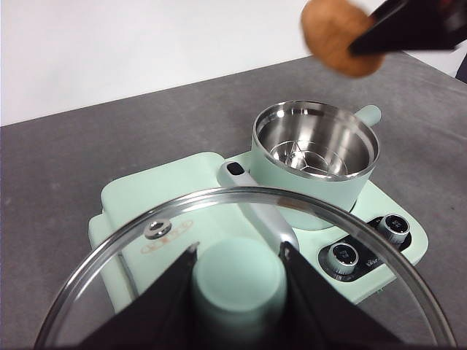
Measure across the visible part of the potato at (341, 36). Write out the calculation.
Actual size ≈ 4.3 cm
Endpoints: (308, 48), (367, 28)
Apparent size = √((367 − 308)² + (48 − 28)²) = 62 px
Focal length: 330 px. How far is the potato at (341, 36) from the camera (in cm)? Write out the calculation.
Depth = focal length × actual size ÷ apparent size = 330 × 4.3 ÷ 62 = 22.9 cm
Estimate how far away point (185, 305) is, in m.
0.097
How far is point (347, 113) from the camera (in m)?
0.464
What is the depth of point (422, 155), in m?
0.631
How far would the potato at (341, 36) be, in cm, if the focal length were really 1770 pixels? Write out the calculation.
Depth = focal length × actual size ÷ apparent size = 1770 × 4.3 ÷ 62 = 122.8 cm
